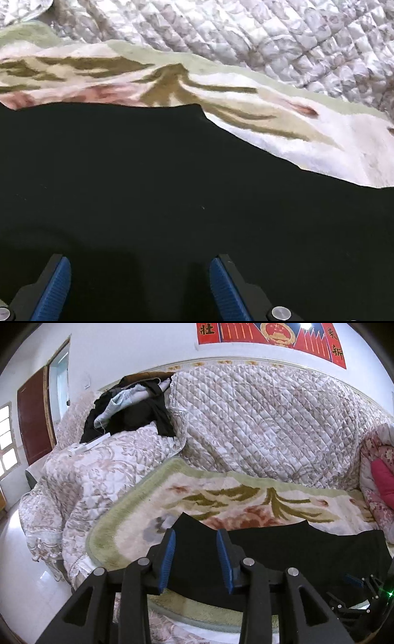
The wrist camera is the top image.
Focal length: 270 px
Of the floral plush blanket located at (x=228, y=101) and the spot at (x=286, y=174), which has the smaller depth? The spot at (x=286, y=174) is nearer.
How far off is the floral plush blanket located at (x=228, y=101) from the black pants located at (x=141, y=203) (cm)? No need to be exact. The distance is about 21 cm.
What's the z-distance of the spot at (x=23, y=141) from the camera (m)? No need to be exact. About 0.20 m.
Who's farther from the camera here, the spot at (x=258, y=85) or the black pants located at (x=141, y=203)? The spot at (x=258, y=85) is further away.
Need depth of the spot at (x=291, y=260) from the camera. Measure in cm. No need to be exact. The depth is 15 cm.
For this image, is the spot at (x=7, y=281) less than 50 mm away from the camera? No.
